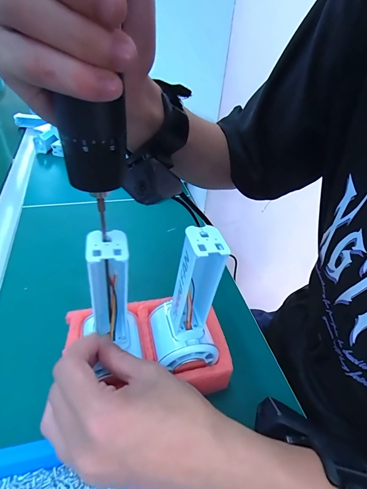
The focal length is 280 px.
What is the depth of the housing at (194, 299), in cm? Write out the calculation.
Edge pixels: (193, 225), (177, 371)
Physical size ~ 11.9 cm
Size in the image = sqrt((193 - 177)**2 + (371 - 225)**2) = 147 px
Depth = focal length * physical size / size in the image = 280 * 11.9 / 147 = 22.7 cm
